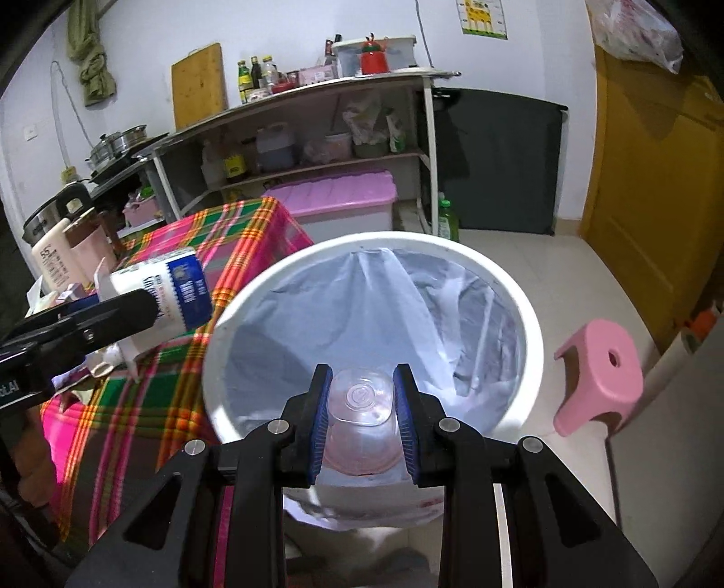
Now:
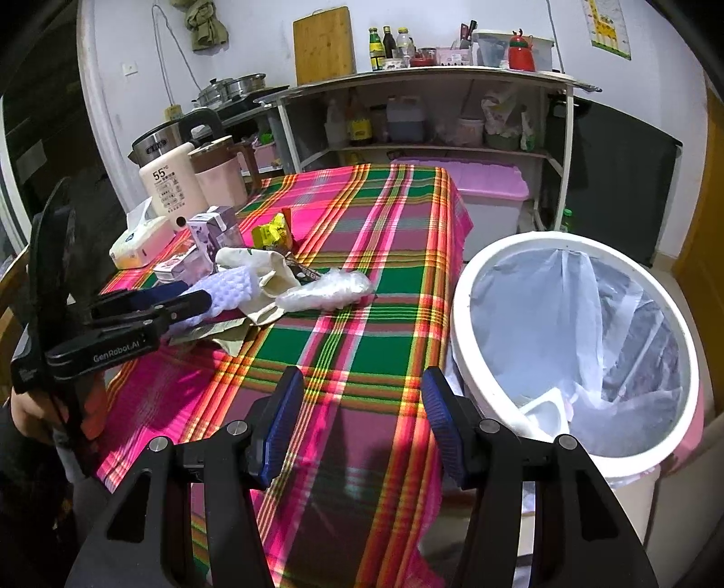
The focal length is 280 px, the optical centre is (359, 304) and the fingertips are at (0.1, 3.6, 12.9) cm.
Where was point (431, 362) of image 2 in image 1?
[190, 394]
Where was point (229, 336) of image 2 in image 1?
[83, 388]
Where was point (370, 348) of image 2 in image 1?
[156, 387]
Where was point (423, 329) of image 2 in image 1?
[188, 365]
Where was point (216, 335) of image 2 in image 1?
[73, 388]
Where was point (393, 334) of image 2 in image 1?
[171, 373]
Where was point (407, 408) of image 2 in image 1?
[167, 433]
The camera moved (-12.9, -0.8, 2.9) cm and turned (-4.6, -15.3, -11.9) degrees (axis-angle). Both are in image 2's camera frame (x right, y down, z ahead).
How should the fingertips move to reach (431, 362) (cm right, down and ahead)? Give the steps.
Same point in image 1: (190, 394)
Lens distortion: too large to triangulate
Estimated depth ≈ 17.0 cm
Right of the camera ≈ 4.6 cm
Down from the camera ≈ 3.6 cm
From the fingertips = (right, down, depth) - fingertips = (4.6, 3.6, 17.0) - (0.1, 3.6, 12.9) = (4.5, 0.0, 4.1) cm
Between the fingers? no
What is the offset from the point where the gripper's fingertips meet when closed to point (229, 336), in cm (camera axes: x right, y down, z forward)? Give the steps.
Same point in image 1: (83, 388)
Lens distortion: too large to triangulate
Estimated depth ≈ 20.7 cm
Right of the camera ≈ -10.5 cm
Down from the camera ≈ 2.6 cm
From the fingertips = (right, down, depth) - fingertips = (-10.5, 2.6, 20.7) - (0.1, 3.6, 12.9) = (-10.6, -1.0, 7.8) cm
Between the fingers? no
